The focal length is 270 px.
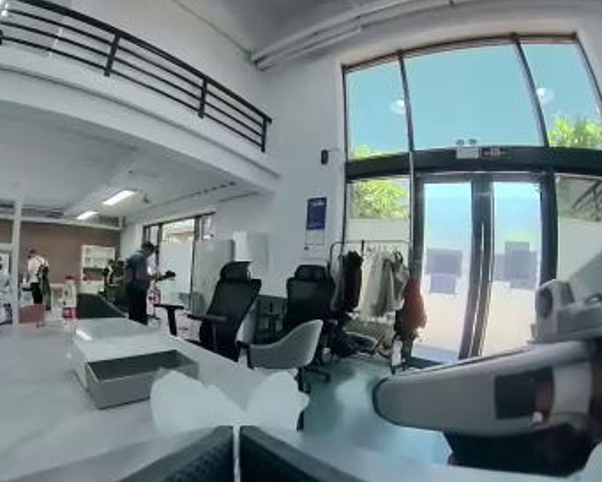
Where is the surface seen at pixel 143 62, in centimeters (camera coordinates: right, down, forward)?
(-167.2, -220.7, 260.3)

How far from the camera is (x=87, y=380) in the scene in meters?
0.380

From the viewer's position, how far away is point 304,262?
383.9cm

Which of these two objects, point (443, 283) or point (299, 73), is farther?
point (299, 73)

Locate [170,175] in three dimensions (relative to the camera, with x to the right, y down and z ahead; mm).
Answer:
(-2090, -1160, 4091)

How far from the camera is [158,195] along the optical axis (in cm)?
486.6

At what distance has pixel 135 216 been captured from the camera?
5.261 m

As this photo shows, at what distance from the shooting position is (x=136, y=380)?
0.399 m

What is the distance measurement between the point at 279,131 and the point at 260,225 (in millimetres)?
1587

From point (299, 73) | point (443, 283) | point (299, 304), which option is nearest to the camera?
point (299, 304)

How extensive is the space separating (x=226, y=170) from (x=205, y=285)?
1.896 m

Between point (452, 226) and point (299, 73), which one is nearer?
point (452, 226)

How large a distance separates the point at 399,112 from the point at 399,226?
1667mm

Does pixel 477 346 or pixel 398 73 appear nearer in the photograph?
pixel 477 346

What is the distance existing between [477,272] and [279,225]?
8.923ft

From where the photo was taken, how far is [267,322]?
3596 millimetres

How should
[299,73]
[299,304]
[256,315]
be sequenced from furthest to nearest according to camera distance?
[299,73]
[256,315]
[299,304]

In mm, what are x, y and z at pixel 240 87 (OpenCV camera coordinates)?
(-838, -2478, 4048)

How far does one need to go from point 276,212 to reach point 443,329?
2.832 m

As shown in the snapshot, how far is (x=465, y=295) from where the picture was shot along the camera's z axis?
3077 millimetres

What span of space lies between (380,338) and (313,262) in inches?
53.38

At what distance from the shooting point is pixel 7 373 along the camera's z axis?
33.2cm

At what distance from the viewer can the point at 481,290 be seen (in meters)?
3.000
